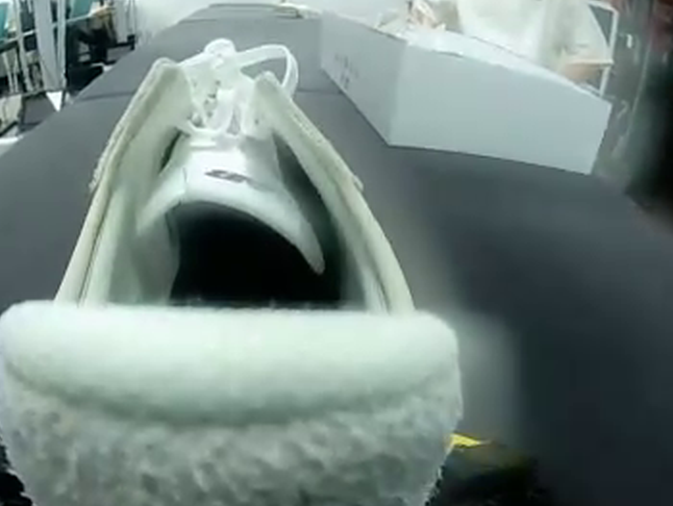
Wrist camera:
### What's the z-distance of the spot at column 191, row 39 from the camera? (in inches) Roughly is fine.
about 35 inches

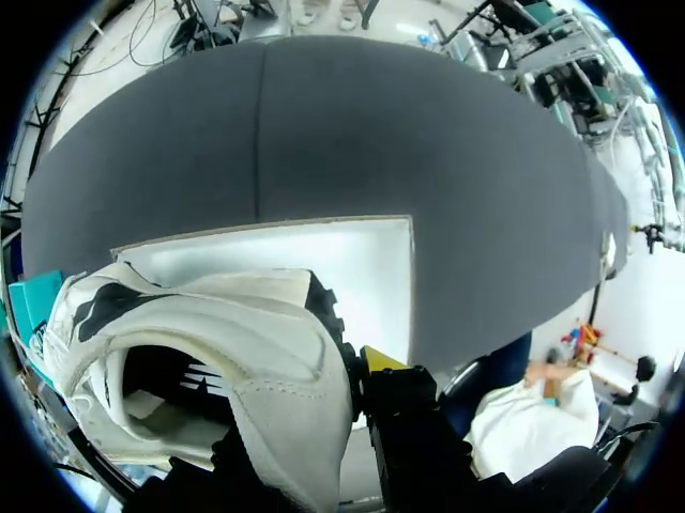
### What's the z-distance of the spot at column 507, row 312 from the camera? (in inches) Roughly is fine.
about 16 inches

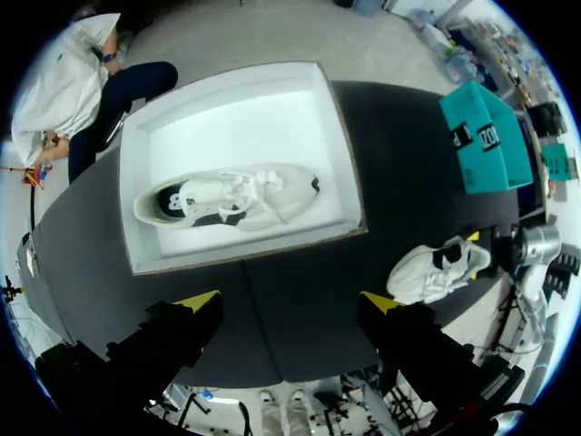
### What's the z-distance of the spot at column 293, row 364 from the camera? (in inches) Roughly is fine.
about 14 inches

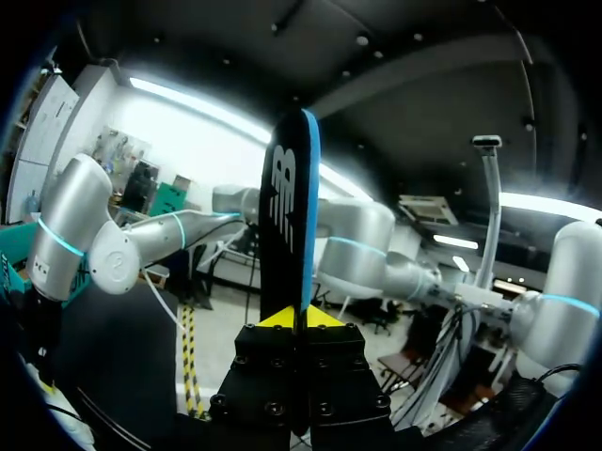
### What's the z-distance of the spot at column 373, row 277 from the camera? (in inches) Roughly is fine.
about 13 inches

